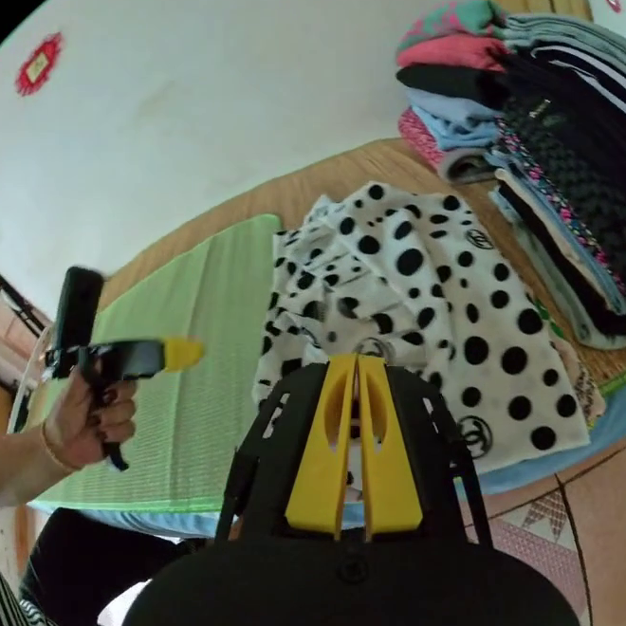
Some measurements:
* **point (x=211, y=373) depth value:** 43.9 cm.
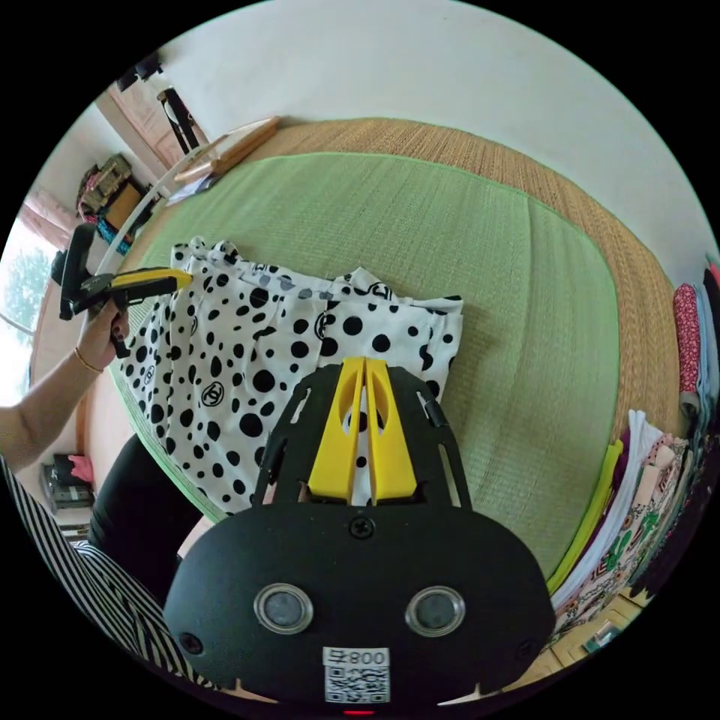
* **point (x=522, y=374) depth value:** 22.1 cm.
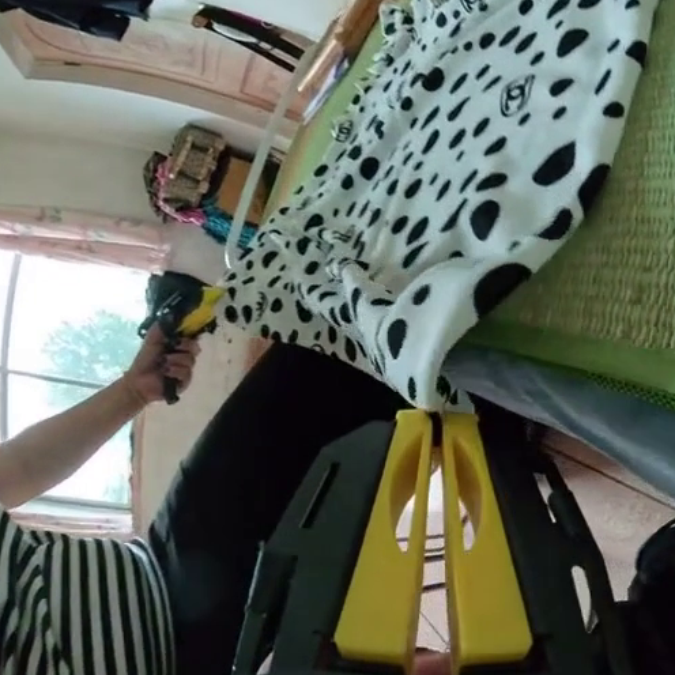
* **point (x=523, y=576) depth value:** 5.6 cm.
